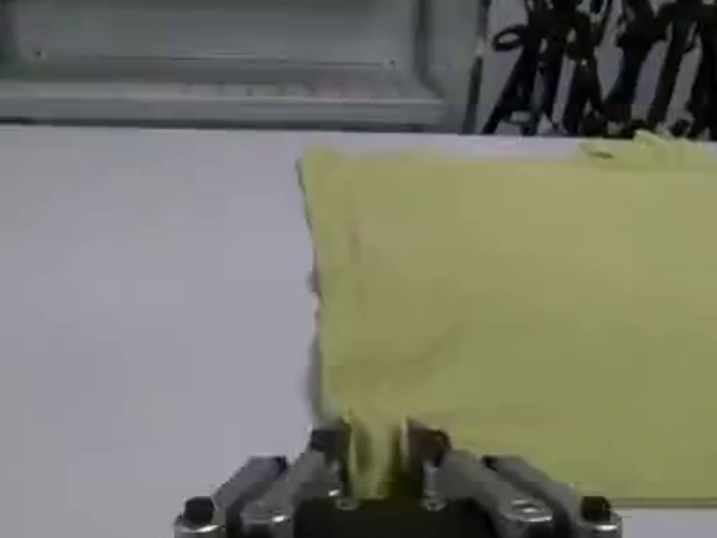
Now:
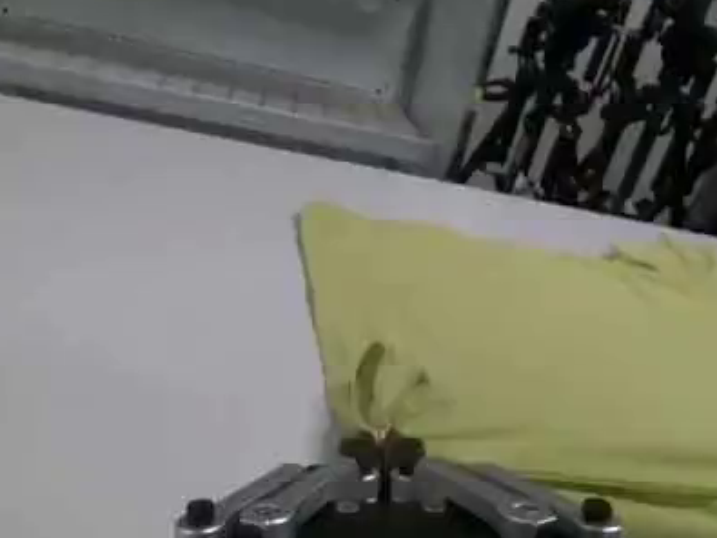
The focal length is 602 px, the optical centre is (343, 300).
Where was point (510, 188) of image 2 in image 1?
[534, 132]
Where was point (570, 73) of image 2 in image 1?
[580, 7]
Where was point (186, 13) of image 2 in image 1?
[198, 23]
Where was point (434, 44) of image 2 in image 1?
[438, 5]
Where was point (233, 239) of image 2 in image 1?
[245, 211]
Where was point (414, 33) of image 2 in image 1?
out of view
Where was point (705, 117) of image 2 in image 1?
out of view
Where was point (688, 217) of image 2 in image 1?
out of view
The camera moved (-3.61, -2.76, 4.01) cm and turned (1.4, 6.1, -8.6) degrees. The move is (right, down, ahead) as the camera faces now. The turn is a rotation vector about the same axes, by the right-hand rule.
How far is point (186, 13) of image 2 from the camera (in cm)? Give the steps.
In image 1: (198, 23)
Lens distortion: small
Without the rotation = (198, 23) rotated by (-1.4, -6.1, 8.6) degrees = (174, 10)
Disparity in x = 174 - 186 = -12 px
Pixels from centre = 174 - 343 = -169 px
Depth = (focal length * move right - pixels from centre * move ahead) / disparity = (602 * (-3.61) - (-169) * 4.01) / (-12) = (-2173.22 - (-677.69)) / (-12) = -1495.53 / (-12) = 124.6 cm
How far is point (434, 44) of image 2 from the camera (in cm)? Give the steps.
In image 1: (438, 5)
Lens distortion: small
Without the rotation = (438, 5) rotated by (-1.4, -6.1, 8.6) degrees = (413, 39)
Disparity in x = 413 - 434 = -21 px
Pixels from centre = 413 - 343 = 70 px
Depth = (focal length * move right - pixels from centre * move ahead) / disparity = (602 * (-3.61) - 70 * 4.01) / (-21) = (-2173.22 - 280.7) / (-21) = -2453.92 / (-21) = 116.9 cm
